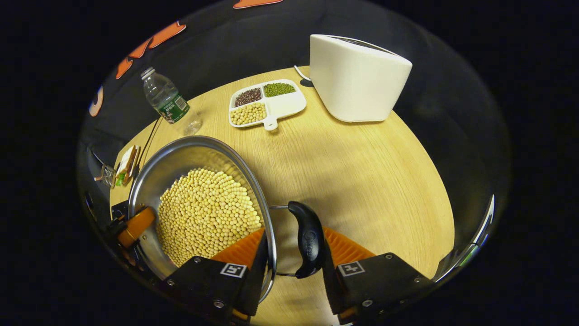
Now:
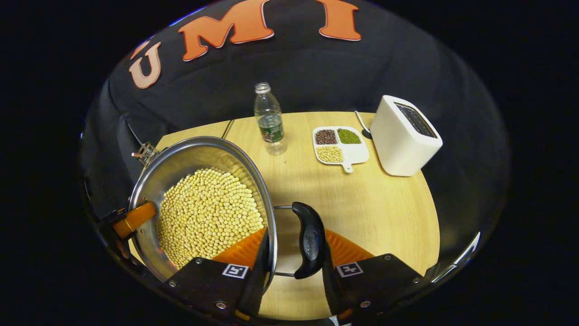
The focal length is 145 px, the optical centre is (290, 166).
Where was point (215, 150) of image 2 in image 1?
moved
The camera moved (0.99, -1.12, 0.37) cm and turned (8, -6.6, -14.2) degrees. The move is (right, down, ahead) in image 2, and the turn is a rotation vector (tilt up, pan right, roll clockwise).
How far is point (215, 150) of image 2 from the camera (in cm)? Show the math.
Match in image 1: it moved, so can't triangulate
Depth ≈ 18.4 cm
